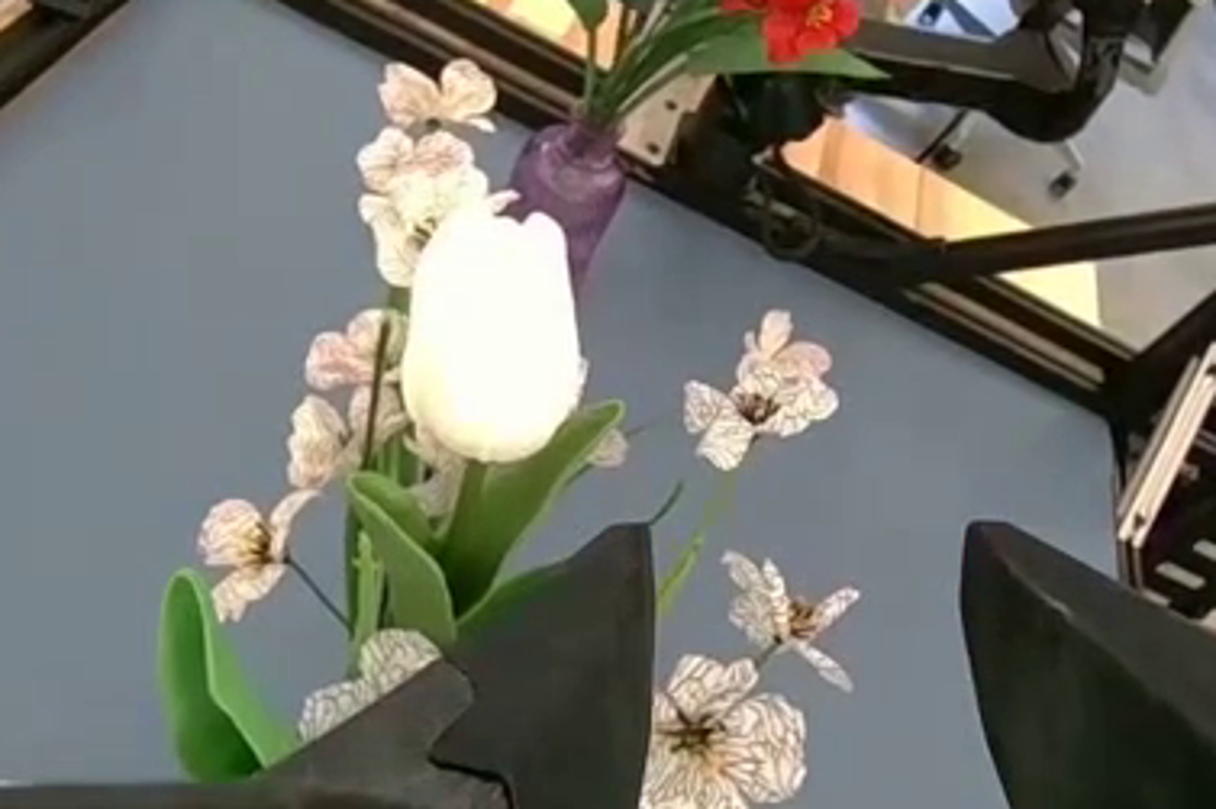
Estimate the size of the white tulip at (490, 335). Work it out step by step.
Real span ≈ 4.5 cm
Edges: (490, 217), (490, 462)
Apparent span = 462 − 217 = 245 px
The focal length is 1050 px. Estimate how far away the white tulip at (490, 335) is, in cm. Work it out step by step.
Distance from the camera = focal length × real span / apparent span = 1050 × 4.5 / 245 = 19.3 cm
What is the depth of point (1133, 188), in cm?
303.2
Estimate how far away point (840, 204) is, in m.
0.775
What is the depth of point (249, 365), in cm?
51.7
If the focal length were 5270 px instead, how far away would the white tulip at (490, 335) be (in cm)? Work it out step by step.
Distance from the camera = focal length × real span / apparent span = 5270 × 4.5 / 245 = 96.8 cm
